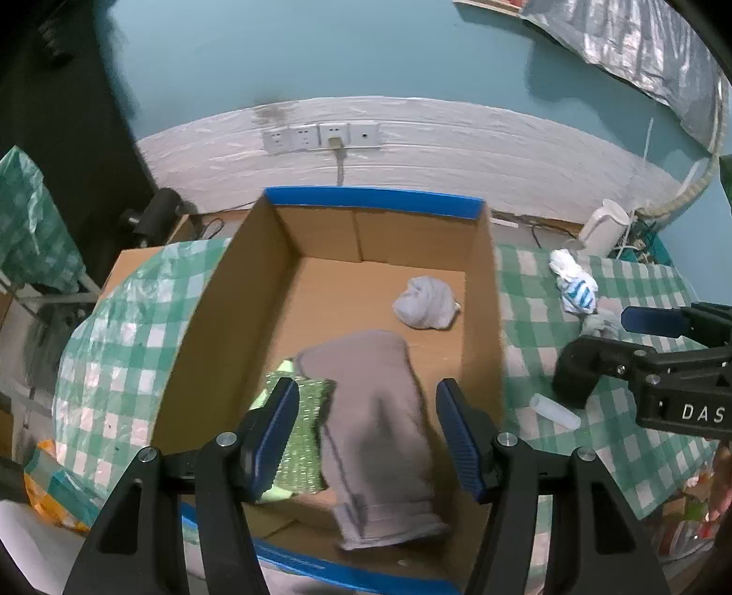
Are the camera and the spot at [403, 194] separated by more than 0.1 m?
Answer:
yes
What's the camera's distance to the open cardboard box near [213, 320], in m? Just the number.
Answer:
0.224
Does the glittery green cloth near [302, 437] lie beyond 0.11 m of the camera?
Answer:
yes
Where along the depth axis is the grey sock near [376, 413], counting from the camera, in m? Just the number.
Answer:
0.221
